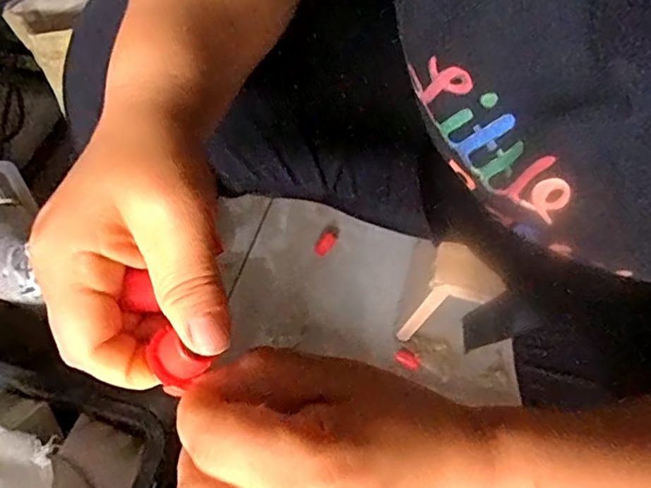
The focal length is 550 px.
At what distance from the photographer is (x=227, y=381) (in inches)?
7.88

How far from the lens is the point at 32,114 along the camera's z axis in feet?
3.434

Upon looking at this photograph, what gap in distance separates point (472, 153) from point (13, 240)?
0.511m

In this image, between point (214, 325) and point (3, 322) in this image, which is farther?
point (3, 322)

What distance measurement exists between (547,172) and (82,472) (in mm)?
490

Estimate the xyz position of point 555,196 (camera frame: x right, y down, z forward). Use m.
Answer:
(0.110, -0.023, 0.264)

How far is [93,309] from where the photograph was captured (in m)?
0.194

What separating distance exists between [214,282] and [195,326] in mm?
17

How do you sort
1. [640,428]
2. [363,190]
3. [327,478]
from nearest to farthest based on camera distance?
[327,478] → [640,428] → [363,190]

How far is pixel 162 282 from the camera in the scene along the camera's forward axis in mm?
200

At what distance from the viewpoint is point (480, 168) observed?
280 millimetres

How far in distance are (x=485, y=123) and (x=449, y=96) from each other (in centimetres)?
2.3

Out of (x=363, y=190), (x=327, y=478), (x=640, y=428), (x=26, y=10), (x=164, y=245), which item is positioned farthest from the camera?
(x=26, y=10)

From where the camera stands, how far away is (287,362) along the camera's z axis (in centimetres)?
20.9

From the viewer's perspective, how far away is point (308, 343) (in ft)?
2.649

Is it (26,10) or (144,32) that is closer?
(144,32)

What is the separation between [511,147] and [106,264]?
186 mm

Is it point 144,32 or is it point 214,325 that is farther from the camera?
point 144,32

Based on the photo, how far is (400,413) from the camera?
20.0 cm

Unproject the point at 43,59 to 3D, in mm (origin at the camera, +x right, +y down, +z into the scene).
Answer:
(-349, -229, 684)

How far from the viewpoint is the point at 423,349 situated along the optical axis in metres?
0.793

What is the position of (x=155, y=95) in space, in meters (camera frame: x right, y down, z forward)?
(-0.067, -0.059, 0.219)

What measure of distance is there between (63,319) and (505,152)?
0.672 feet
